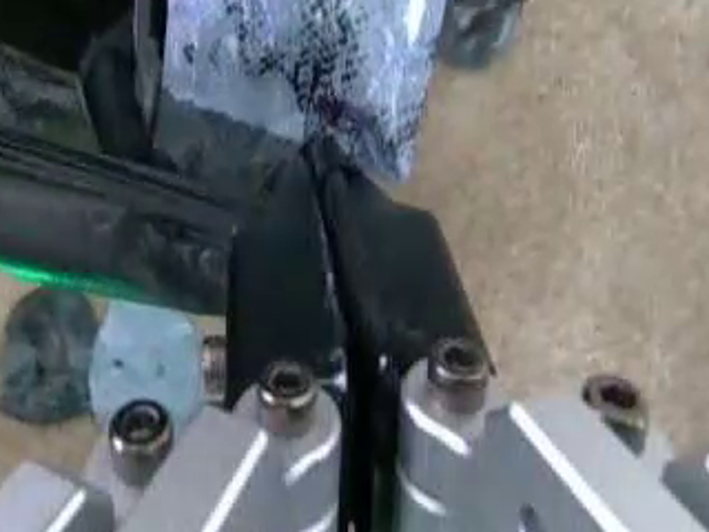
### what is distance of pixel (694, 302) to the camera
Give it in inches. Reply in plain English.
Pixel (694, 302) is at a depth of 17.2in.

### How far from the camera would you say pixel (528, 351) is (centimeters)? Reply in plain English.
Pixel (528, 351) has a depth from the camera of 42.1cm.

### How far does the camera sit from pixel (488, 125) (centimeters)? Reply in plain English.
From the viewpoint of this photo, pixel (488, 125) is 43.9cm away.

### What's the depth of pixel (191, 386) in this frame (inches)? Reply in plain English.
Seen from the camera, pixel (191, 386) lies at a depth of 15.8in.

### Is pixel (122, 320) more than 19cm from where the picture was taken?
yes

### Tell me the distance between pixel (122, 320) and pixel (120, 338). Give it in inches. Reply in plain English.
The real-world distance between pixel (122, 320) and pixel (120, 338) is approximately 0.3in.

